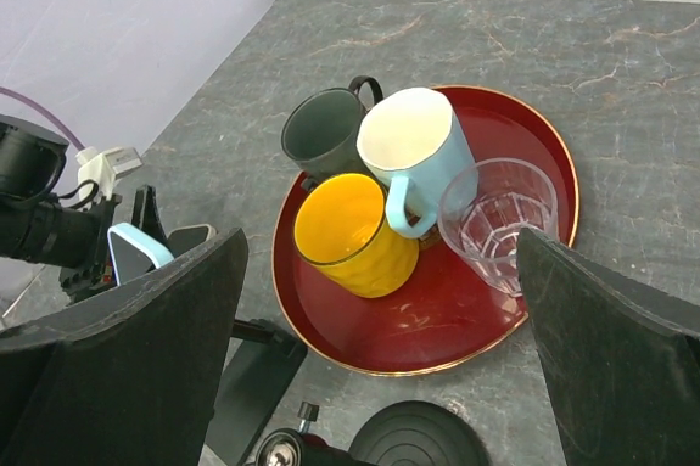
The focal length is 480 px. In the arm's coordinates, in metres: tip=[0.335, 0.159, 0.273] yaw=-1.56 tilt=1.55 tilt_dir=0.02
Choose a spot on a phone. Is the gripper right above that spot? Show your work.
Phone: pixel (139, 253)
Where the gripper would land: (528, 415)
Gap right in the picture ≈ -0.201 m
Gap up in the picture ≈ 0.077 m
Picture right, in the arm's axes = (cos(yaw), sin(yaw)) = (cos(-1.56), sin(-1.56)) = (0.011, -1.000)
Picture up, in the arm's axes = (-sin(yaw), cos(yaw)) = (1.000, 0.011)
Move = gap right · picture right + gap up · picture up = -0.201 · (0.011, -1.000) + 0.077 · (1.000, 0.011) = (0.075, 0.202) m
Goal = tip + move = (0.335, 0.159) + (0.075, 0.202) = (0.410, 0.361) m
Distance to move = √(0.075² + 0.202²) = 0.215 m
Lined up (within 0.02 m)? 0.215 ≥ 0.02, so no
